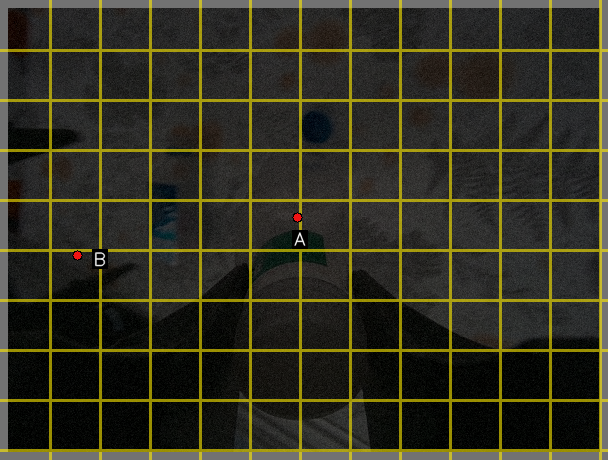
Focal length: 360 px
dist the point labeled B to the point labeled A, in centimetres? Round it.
About 53 cm
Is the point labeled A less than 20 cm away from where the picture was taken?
Yes
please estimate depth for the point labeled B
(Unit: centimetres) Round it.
About 56 cm
